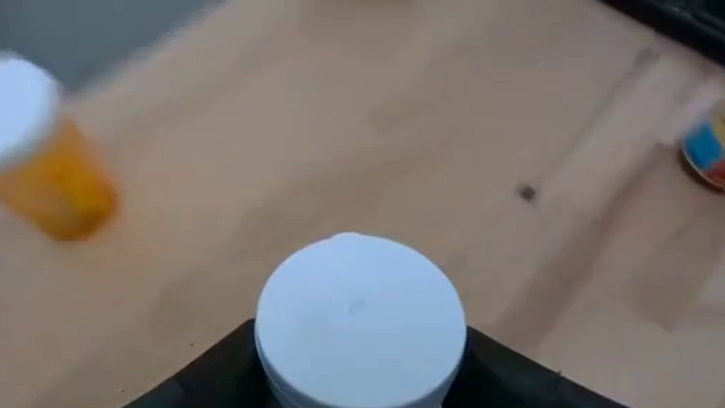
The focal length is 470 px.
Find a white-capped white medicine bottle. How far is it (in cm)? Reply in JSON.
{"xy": [359, 353], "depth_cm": 8.2}
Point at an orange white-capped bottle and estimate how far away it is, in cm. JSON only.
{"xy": [15, 144], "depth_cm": 14.6}
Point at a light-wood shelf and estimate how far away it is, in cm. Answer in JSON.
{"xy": [281, 160], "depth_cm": 22.3}
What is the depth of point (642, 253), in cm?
36.2
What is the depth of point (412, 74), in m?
0.243
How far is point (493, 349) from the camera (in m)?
0.088
